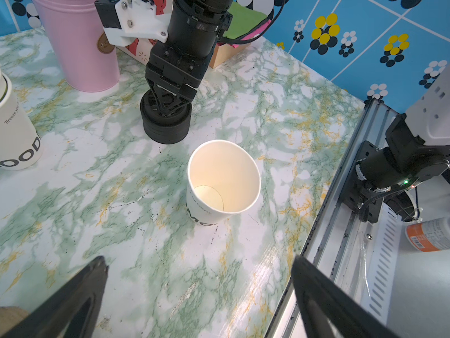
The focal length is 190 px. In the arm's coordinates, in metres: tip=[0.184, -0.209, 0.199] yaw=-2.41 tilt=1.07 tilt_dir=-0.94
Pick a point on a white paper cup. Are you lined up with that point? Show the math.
White paper cup: at (223, 174)
Where the gripper would land if lowered straight down: (169, 282)
Gap right in the image ≈ 0.067 m
Gap up in the image ≈ 0.128 m
Image right, in the arm's axes = (cos(yaw), sin(yaw)) = (cos(-2.41), sin(-2.41)) = (-0.744, -0.668)
Image up, in the arm's axes = (-sin(yaw), cos(yaw)) = (0.668, -0.744)
Move = gap right × image right + gap up × image up = 0.067 × (-0.744, -0.668) + 0.128 × (0.668, -0.744) = (0.036, -0.140) m
New position = tip + move = (0.184, -0.209) + (0.036, -0.140) = (0.220, -0.349) m
Distance to move = √(0.036² + (-0.140)²) = 0.145 m
Lined up (within 0.02 m)? 0.145 ≥ 0.02, so no
